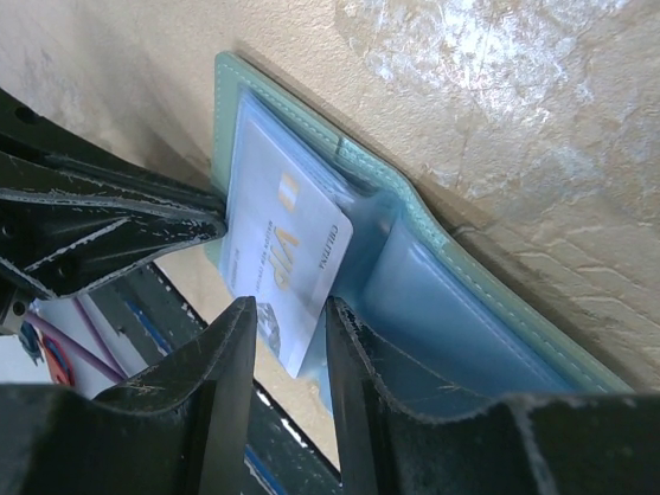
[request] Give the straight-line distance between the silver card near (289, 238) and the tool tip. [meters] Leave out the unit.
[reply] 0.022
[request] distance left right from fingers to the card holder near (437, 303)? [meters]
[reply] 0.037 right
